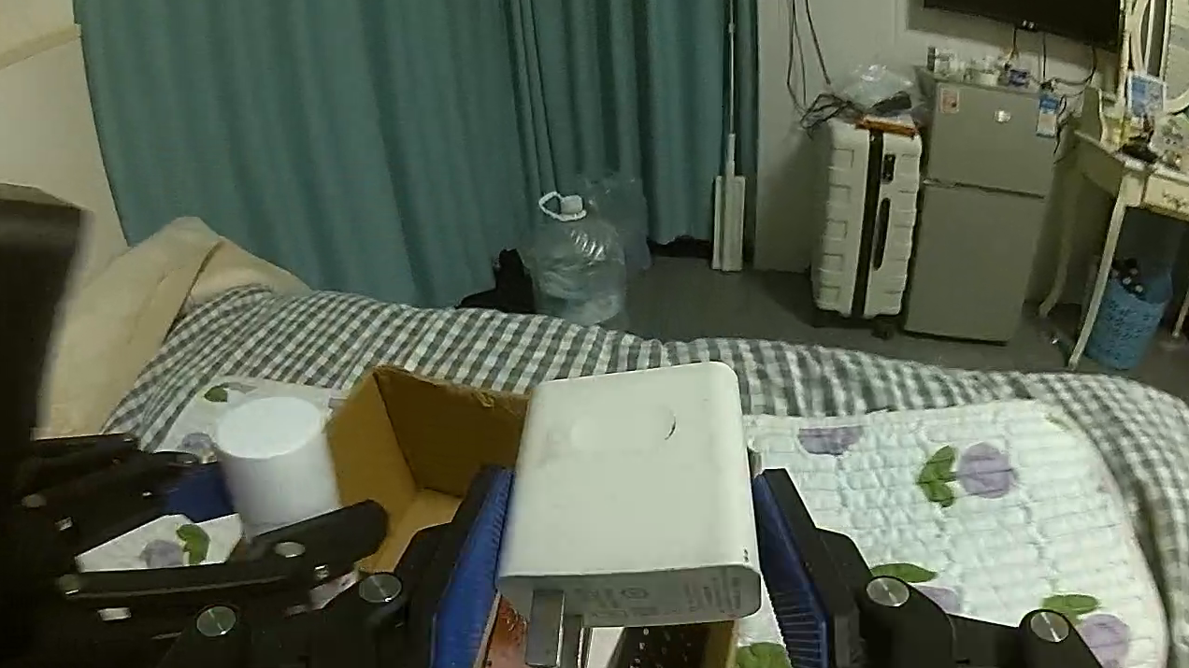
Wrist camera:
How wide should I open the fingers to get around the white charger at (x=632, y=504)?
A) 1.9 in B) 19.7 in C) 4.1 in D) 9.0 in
A) 1.9 in

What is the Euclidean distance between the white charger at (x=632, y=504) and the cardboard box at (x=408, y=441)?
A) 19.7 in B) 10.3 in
B) 10.3 in

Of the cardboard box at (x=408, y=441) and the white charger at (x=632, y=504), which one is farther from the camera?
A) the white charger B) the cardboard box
B) the cardboard box

